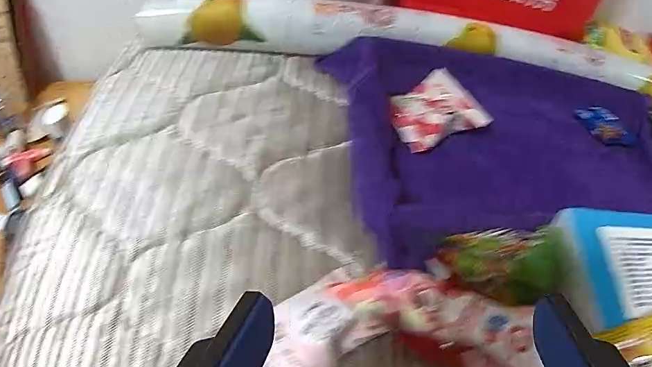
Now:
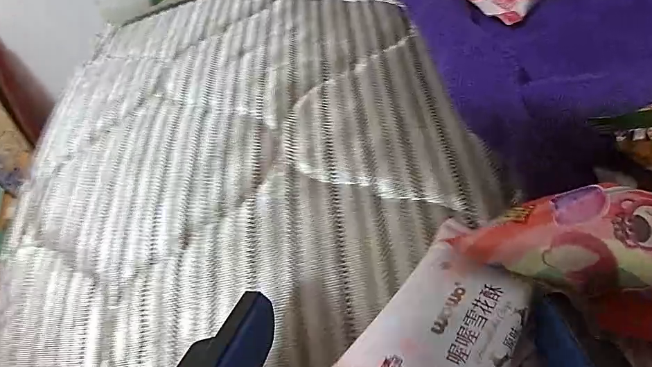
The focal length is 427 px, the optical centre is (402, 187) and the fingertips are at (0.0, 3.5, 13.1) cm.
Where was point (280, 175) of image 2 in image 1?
[249, 213]
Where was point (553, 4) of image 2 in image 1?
[458, 140]
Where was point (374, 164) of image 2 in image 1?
[305, 223]
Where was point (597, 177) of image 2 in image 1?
[427, 265]
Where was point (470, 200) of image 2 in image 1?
[356, 259]
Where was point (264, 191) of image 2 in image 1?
[237, 221]
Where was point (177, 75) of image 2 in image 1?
[188, 116]
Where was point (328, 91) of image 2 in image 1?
[289, 166]
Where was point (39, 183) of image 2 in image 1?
[68, 159]
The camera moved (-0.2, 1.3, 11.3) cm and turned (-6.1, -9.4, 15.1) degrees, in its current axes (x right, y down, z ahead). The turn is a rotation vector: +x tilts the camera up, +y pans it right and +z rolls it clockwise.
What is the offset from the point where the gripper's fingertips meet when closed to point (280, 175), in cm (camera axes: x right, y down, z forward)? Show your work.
Match in image 1: (249, 213)
Lens distortion: too large to triangulate
Depth by eye ≈ 16.7 cm
Right of the camera = (x − centre x) × depth / focal length = (280 − 402) × 16.7 / 427 = -4.8 cm
Down from the camera = (y − centre y) × depth / focal length = (175 − 187) × 16.7 / 427 = -0.5 cm
From the fingertips = (right, down, depth) − fingertips = (-4.8, -0.5, 16.7) − (0.0, 3.5, 13.1) = (-4.8, -4.0, 3.6) cm
Would the fingertips close on that exact spot? no
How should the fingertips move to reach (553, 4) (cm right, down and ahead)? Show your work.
Match in image 1: (458, 140)
Lens distortion: too large to triangulate
Depth by eye ≈ 22.2 cm
Right of the camera ≈ 8.8 cm
Down from the camera ≈ -10.7 cm
From the fingertips = (right, down, depth) − fingertips = (8.8, -10.7, 22.2) − (0.0, 3.5, 13.1) = (8.8, -14.2, 9.1) cm
Would the fingertips close on that exact spot? no
